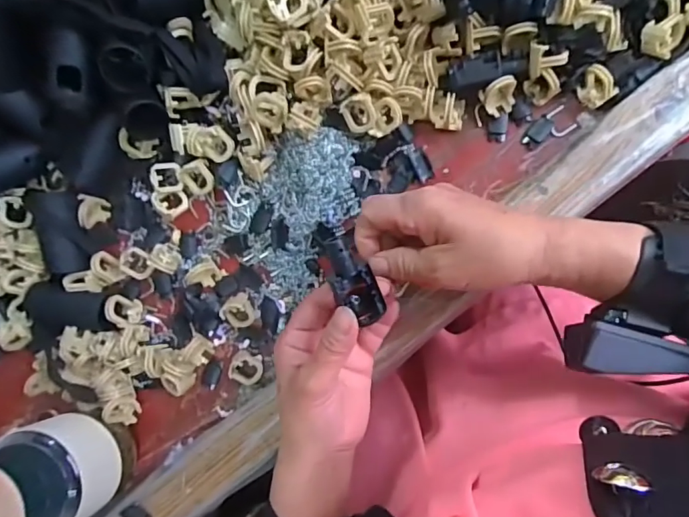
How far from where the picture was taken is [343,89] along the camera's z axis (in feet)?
1.143

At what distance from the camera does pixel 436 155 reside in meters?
0.358

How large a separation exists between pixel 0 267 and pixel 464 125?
14.60 inches

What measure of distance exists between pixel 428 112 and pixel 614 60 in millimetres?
129

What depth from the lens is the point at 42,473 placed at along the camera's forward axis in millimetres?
296

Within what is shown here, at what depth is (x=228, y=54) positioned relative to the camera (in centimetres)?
36.5

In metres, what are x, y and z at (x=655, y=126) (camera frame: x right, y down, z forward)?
(0.208, -0.087, 0.315)

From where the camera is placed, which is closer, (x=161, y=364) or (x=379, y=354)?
(x=379, y=354)

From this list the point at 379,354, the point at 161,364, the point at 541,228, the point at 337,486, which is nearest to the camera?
the point at 541,228

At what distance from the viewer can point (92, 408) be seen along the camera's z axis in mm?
375

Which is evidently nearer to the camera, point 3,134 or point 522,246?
point 522,246

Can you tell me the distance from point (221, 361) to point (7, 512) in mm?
157

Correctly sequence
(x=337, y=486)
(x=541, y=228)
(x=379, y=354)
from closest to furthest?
(x=541, y=228)
(x=337, y=486)
(x=379, y=354)

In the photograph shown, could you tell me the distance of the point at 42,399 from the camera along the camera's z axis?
0.395 m

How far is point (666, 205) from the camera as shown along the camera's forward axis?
16.89 inches

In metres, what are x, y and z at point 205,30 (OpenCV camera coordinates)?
(-0.098, -0.161, 0.360)

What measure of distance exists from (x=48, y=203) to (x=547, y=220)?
1.145 ft

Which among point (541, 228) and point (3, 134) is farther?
point (3, 134)

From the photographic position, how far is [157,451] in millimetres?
381

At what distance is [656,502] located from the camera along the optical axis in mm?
162

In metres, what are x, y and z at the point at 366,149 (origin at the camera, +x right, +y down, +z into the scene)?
(0.017, -0.079, 0.360)

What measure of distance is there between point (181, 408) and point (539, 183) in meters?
0.322

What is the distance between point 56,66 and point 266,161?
0.482ft
